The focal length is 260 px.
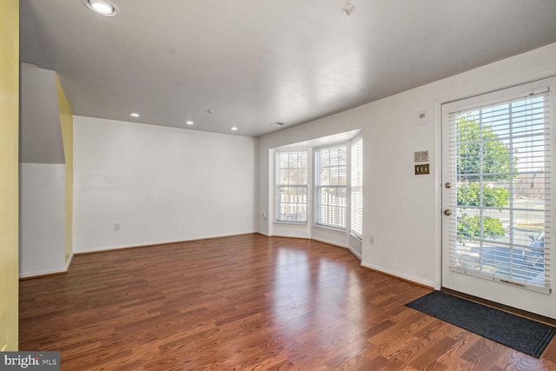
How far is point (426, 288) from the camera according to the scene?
314 cm

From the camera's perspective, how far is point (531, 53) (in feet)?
7.86

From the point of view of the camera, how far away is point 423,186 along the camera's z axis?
3.21 meters

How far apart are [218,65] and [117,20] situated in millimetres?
950

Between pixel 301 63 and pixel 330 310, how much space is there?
253cm

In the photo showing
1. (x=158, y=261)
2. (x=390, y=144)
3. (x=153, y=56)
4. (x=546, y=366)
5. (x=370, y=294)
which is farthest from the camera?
(x=158, y=261)

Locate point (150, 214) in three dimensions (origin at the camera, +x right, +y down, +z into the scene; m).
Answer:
(-2.65, 0.60, 5.35)

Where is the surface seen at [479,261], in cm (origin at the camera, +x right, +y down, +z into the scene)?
(218, 82, 278)

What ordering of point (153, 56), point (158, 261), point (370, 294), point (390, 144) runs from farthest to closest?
point (158, 261) > point (390, 144) > point (370, 294) > point (153, 56)

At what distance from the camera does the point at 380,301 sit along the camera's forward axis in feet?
9.11

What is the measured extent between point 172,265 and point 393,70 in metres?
4.04

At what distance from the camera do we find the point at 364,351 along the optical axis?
194 cm

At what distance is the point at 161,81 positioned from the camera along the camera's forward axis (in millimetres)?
3109

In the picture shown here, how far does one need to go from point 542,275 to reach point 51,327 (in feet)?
14.6

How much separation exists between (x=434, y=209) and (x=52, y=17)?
160 inches

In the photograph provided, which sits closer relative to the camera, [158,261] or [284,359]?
[284,359]

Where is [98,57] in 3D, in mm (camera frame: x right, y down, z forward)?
(-1773, -1262, 2541)

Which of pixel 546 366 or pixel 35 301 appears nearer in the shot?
pixel 546 366

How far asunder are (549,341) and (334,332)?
66.3 inches

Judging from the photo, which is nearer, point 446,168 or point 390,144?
point 446,168

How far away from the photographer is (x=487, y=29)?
80.7 inches

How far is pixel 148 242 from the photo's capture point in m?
5.32

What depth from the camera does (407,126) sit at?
3.41m
